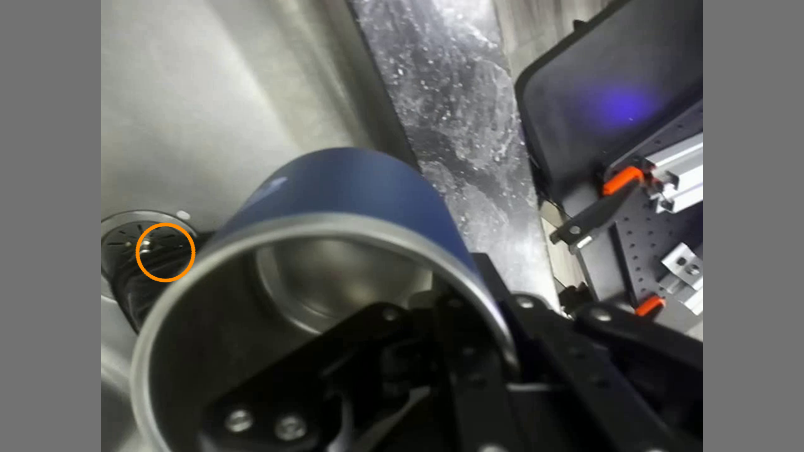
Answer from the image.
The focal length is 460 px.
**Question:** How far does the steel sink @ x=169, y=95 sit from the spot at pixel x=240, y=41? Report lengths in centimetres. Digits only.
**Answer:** 7.4

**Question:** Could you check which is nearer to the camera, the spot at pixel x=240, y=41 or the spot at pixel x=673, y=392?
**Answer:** spot at pixel x=673, y=392

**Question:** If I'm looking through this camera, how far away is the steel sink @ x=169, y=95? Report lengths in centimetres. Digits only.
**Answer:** 37.3

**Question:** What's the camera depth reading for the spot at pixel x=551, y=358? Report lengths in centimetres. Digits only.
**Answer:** 9.8

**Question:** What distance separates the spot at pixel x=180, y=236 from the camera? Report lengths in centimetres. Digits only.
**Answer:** 44.6

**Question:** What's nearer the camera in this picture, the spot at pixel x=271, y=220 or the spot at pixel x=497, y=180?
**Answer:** spot at pixel x=271, y=220

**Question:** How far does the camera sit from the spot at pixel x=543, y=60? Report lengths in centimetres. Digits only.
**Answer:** 38.0

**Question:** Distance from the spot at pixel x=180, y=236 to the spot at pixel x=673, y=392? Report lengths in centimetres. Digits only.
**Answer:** 44.1

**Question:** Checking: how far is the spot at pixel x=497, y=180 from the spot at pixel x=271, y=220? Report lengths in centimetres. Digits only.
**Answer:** 28.7

